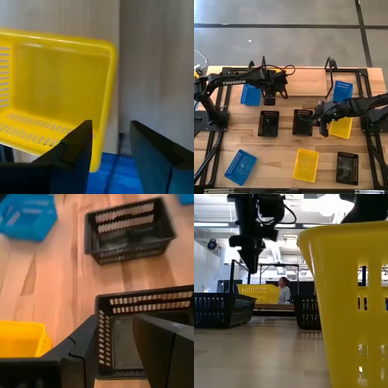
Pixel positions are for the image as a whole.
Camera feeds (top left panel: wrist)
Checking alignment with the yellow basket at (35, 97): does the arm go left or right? left
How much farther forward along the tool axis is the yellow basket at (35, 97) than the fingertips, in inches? 4.6
